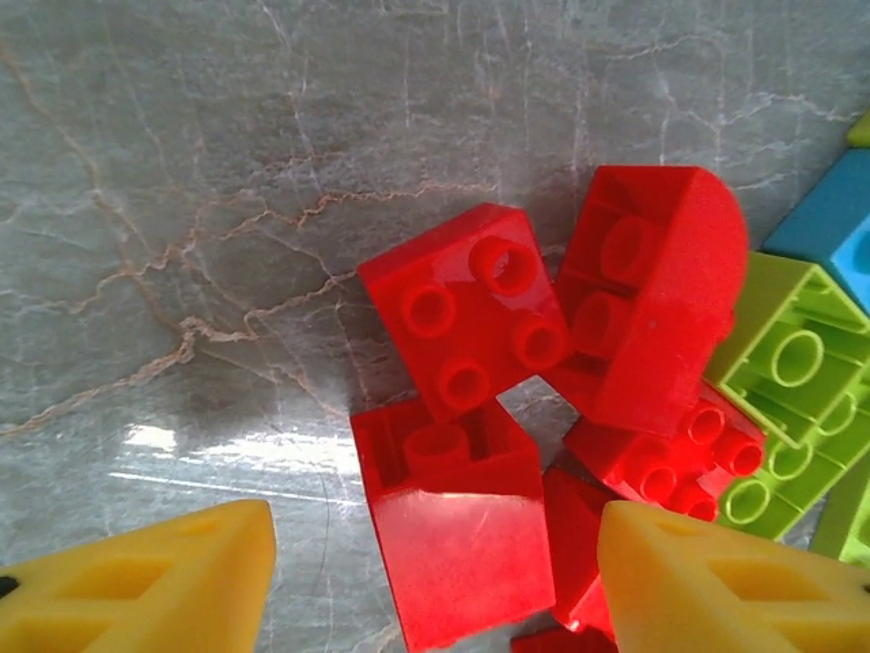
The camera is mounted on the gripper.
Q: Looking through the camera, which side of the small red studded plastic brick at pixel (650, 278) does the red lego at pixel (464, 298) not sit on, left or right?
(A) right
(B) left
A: (A)
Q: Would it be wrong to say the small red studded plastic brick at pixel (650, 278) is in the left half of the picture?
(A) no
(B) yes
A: (B)
